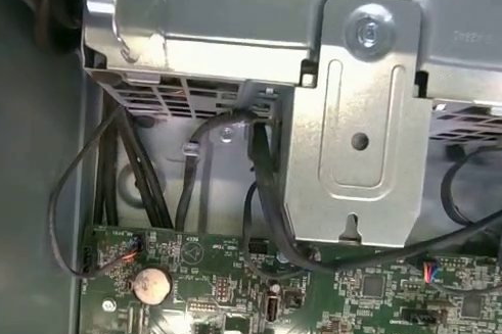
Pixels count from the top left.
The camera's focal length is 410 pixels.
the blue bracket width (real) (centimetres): not in frame
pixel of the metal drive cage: <357, 127>
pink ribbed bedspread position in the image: pink ribbed bedspread not visible
